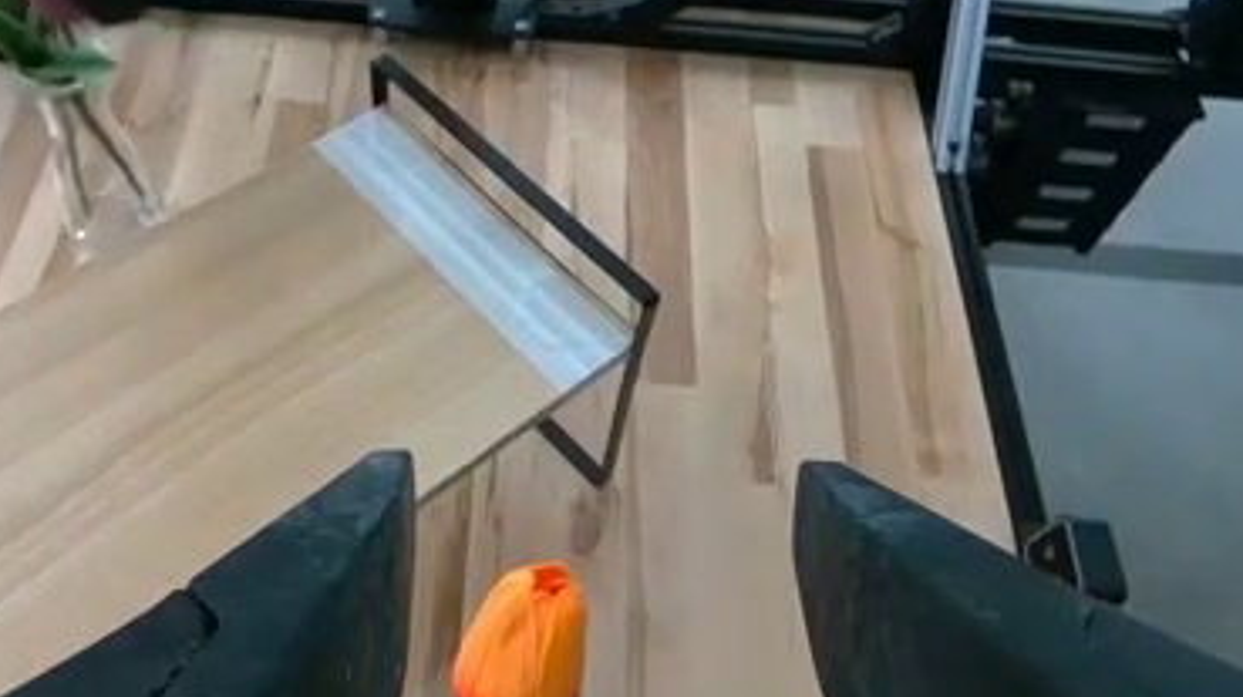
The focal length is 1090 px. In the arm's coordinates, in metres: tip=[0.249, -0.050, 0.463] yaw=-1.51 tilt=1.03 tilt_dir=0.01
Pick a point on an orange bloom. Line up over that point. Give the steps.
Orange bloom: pixel (517, 648)
Spot straight below the gripper: below the picture
Gap right in the picture ≈ 0.000 m
Gap up in the picture ≈ 0.053 m
Picture right, in the arm's axes = (cos(yaw), sin(yaw)) = (cos(-1.51), sin(-1.51)) = (0.061, -0.998)
Picture up, in the arm's axes = (-sin(yaw), cos(yaw)) = (0.998, 0.061)
Move = gap right · picture right + gap up · picture up = 0.000 · (0.061, -0.998) + 0.053 · (0.998, 0.061) = (0.053, 0.003) m
Goal = tip + move = (0.249, -0.050) + (0.053, 0.003) = (0.302, -0.047) m
Distance to move = √(0.053² + 0.003²) = 0.053 m
Lined up before moving (within 0.02 m)? 0.053 ≥ 0.02, so no
